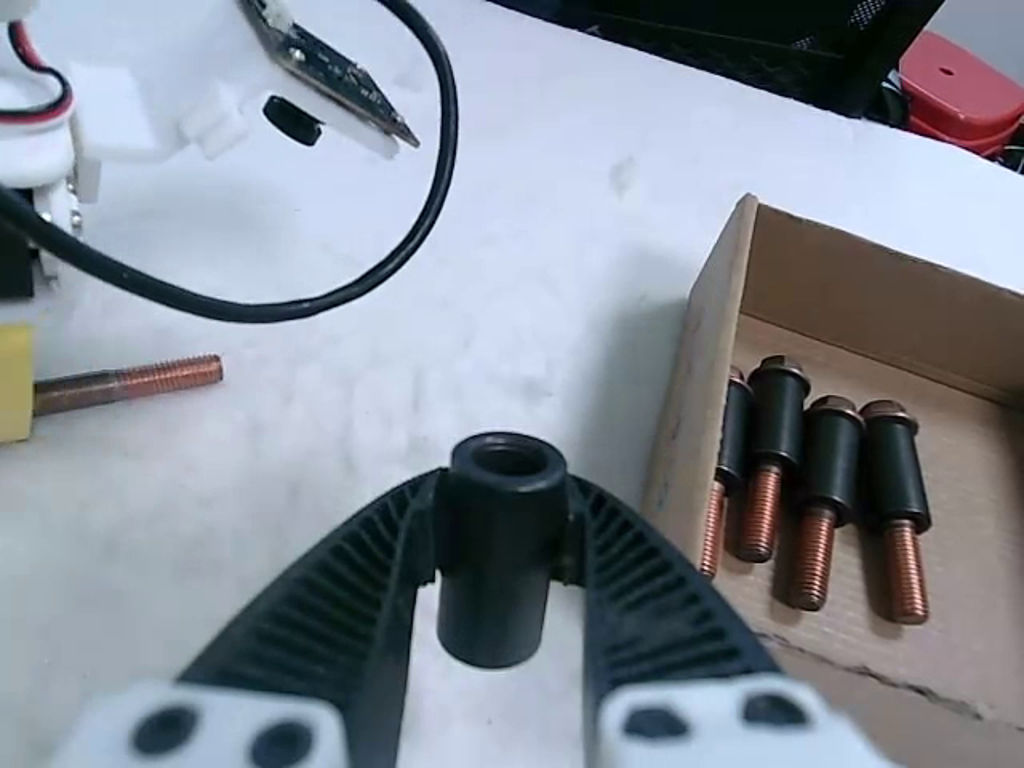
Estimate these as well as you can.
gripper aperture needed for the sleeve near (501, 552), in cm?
2cm
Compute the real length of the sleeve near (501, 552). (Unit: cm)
4cm
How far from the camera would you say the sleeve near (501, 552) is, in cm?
12cm
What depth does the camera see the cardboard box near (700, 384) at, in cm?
20cm
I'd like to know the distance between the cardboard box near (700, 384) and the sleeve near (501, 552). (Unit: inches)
4in
